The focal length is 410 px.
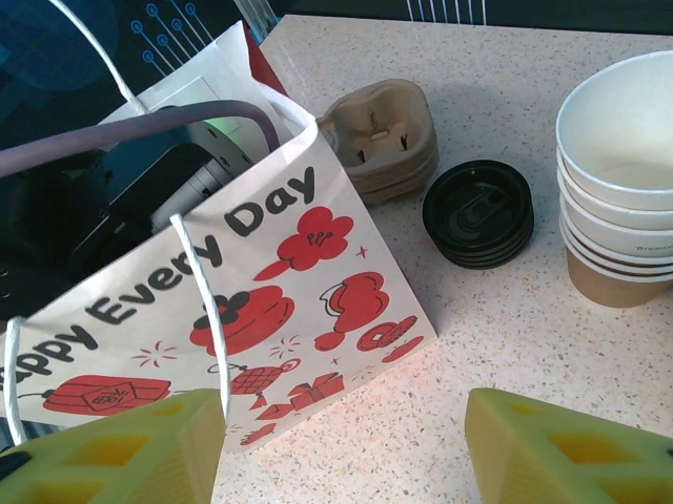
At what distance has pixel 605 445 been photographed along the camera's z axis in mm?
68

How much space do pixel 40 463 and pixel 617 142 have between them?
0.292 metres

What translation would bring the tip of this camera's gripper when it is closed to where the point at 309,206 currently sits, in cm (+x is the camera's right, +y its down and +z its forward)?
(-1.3, -5.6, 8.2)

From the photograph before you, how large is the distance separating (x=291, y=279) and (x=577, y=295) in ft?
0.852

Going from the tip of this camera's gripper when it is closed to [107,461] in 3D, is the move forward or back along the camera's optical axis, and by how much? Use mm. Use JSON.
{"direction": "back", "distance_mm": 21}

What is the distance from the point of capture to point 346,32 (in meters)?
0.636

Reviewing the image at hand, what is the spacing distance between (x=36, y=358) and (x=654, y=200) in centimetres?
27.8

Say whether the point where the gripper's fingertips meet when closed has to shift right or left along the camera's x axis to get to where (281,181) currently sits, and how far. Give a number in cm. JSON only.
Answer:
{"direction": "left", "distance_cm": 2.3}

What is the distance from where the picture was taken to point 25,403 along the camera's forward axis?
0.187 m

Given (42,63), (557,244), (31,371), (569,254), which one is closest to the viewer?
(31,371)

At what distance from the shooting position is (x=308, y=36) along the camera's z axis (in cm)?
67.0

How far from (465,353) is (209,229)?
266 millimetres

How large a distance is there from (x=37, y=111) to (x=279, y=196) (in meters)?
0.601

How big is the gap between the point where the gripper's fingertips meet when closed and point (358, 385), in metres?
0.285

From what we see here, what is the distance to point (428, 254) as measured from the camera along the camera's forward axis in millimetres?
408

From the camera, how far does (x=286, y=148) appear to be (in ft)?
0.501

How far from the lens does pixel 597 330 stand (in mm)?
321

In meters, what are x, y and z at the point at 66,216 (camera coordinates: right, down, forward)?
(-0.130, -0.019, 0.196)

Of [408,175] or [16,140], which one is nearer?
[408,175]

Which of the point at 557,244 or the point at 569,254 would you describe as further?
the point at 557,244

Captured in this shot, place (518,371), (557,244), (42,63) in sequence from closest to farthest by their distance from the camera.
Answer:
(518,371), (557,244), (42,63)

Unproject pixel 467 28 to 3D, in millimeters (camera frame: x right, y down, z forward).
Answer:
(170, -299, 537)

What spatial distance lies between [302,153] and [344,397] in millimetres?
275

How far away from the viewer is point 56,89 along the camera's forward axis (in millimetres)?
581

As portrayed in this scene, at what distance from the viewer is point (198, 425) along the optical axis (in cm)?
7.8

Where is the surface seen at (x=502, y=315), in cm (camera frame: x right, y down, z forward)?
(14.2, 5.1, 35.5)

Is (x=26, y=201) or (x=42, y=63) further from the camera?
(x=42, y=63)
